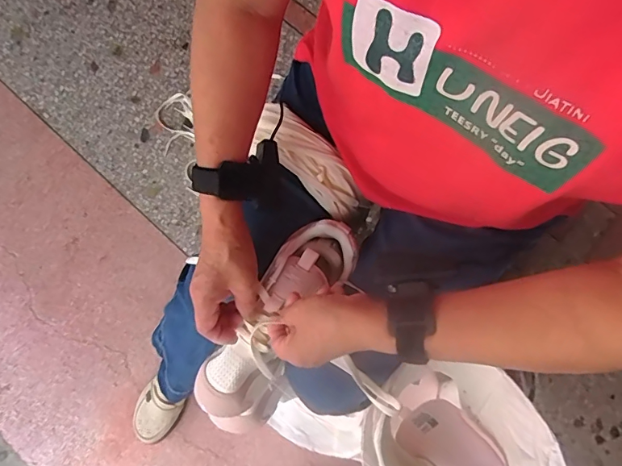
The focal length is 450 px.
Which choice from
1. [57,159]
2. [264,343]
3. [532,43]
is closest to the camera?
[532,43]

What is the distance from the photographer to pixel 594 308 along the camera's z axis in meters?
0.30

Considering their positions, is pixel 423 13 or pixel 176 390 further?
pixel 176 390

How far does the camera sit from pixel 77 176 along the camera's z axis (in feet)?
3.29

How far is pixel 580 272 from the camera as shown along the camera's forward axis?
1.086ft

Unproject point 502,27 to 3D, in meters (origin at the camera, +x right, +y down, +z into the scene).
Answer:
(0.099, -0.107, 0.233)

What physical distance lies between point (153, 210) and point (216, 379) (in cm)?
59.7

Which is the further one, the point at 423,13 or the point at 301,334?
the point at 301,334

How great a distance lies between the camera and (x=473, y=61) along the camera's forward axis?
0.840ft

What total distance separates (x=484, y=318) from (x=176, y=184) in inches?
31.38

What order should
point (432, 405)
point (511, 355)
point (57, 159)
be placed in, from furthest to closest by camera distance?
point (57, 159) > point (432, 405) > point (511, 355)

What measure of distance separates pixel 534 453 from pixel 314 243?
1.008 feet

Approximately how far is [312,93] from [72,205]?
2.334 ft

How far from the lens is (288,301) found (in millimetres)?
460

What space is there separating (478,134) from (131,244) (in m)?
0.84

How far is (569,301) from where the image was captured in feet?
1.03

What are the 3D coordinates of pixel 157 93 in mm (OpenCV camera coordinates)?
(-358, -325, 1034)

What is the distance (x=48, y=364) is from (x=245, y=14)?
0.89 metres

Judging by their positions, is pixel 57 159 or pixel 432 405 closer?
pixel 432 405

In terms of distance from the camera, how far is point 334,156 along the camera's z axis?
507 mm

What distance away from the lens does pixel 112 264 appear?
96.3 cm

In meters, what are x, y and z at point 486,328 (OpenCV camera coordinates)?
(0.126, 0.068, 0.333)

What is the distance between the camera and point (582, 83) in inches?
8.88
